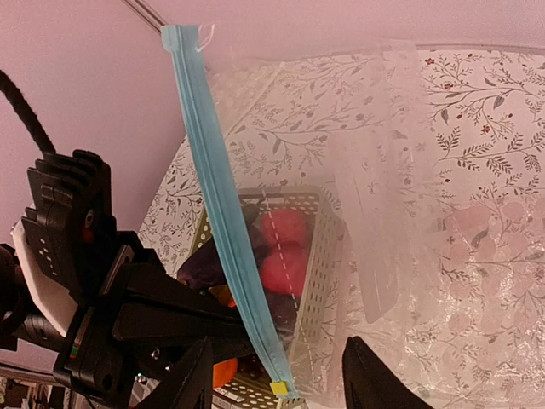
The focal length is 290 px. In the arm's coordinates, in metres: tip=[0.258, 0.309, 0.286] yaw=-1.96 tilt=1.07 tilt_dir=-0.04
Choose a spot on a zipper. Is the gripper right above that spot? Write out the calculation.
Zipper: pixel (261, 324)
Going straight down, the gripper lands at: (400, 344)
Error right in the picture ≈ -0.024 m
Error up in the picture ≈ 0.015 m
Picture right, in the arm's axes = (cos(yaw), sin(yaw)) = (cos(-1.96), sin(-1.96)) = (-0.379, -0.925)
Picture up, in the arm's axes = (-sin(yaw), cos(yaw)) = (0.925, -0.379)
Move = error right × picture right + error up × picture up = -0.024 × (-0.379, -0.925) + 0.015 × (0.925, -0.379) = (0.023, 0.017) m
Target = tip + move = (0.258, 0.309) + (0.023, 0.017) = (0.281, 0.326) m
Distance to move = √(0.023² + 0.017²) = 0.029 m
Lined up (within 0.02 m)? 0.029 ≥ 0.02, so no
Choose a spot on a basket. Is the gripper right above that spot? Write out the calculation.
Basket: pixel (244, 392)
Going straight down, the gripper lands at: (400, 344)
Error right in the picture ≈ -0.198 m
Error up in the picture ≈ -0.051 m
Picture right, in the arm's axes = (cos(yaw), sin(yaw)) = (cos(-1.96), sin(-1.96)) = (-0.379, -0.925)
Picture up, in the arm's axes = (-sin(yaw), cos(yaw)) = (0.925, -0.379)
Move = error right × picture right + error up × picture up = -0.198 × (-0.379, -0.925) + (-0.051) × (0.925, -0.379) = (0.028, 0.202) m
Target = tip + move = (0.258, 0.309) + (0.028, 0.202) = (0.286, 0.511) m
Distance to move = √(0.028² + 0.202²) = 0.204 m
Lined up (within 0.02 m)? 0.204 ≥ 0.02, so no
